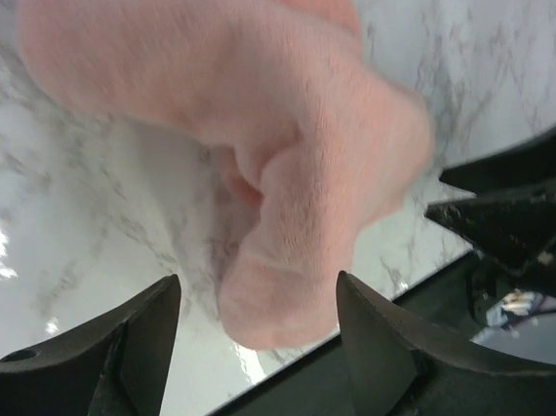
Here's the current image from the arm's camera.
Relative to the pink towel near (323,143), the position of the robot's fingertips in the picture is lower.
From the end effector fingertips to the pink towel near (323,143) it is 6.5 centimeters.
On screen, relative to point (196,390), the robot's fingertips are higher.
